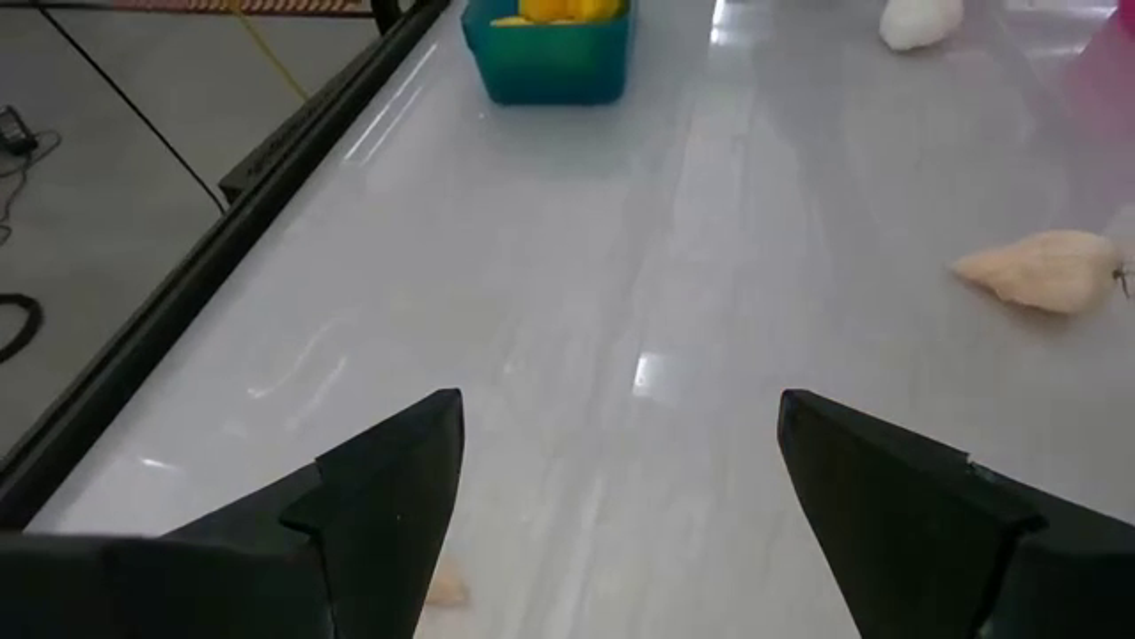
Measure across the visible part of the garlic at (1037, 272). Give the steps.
Actual size ≈ 3.5 cm
Opposite edges: (1037, 235), (1037, 306)
Size in the image = 306 - 235 = 71 px
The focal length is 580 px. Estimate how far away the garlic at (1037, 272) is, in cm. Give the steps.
Depth = focal length × actual size / size in the image = 580 × 3.5 / 71 = 28.6 cm
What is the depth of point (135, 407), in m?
0.321
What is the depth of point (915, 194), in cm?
36.1
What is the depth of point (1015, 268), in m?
0.286
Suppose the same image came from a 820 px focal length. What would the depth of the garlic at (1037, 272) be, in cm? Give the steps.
Depth = focal length × actual size / size in the image = 820 × 3.5 / 71 = 40.4 cm
